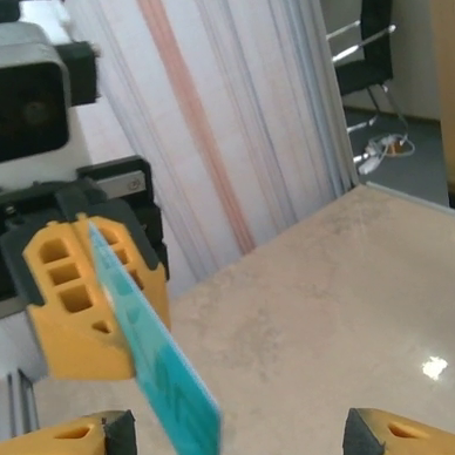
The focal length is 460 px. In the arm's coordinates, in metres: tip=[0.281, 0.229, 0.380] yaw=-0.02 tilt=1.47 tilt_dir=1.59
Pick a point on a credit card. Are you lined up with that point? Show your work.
Credit card: pixel (158, 366)
Going straight down, the gripper lands: below the image
Error right in the image ≈ -0.028 m
Error up in the image ≈ 0.034 m
Image right, in the arm's axes = (cos(yaw), sin(yaw)) = (cos(-0.02), sin(-0.02)) = (1.000, -0.020)
Image up, in the arm's axes = (-sin(yaw), cos(yaw)) = (0.020, 1.000)
Move = error right × image right + error up × image up = -0.028 × (1.000, -0.020) + 0.034 × (0.020, 1.000) = (-0.027, 0.035) m
New position = tip + move = (0.281, 0.229) + (-0.027, 0.035) = (0.254, 0.264) m
Distance to move = √((-0.027)² + 0.035²) = 0.044 m
Lined up (within 0.02 m)? 0.044 ≥ 0.02, so no
